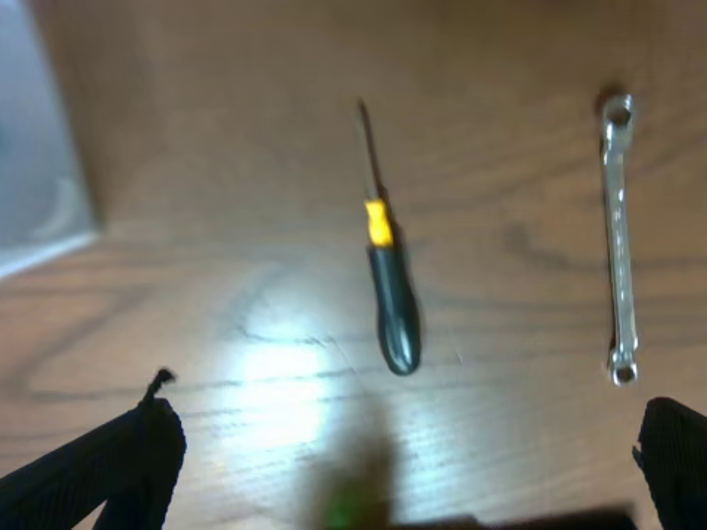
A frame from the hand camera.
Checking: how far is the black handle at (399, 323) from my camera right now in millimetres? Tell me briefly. Maybe 263 mm.
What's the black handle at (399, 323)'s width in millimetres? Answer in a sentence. It measures about 23 mm.
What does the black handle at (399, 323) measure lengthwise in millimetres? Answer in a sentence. It comes to about 72 mm.
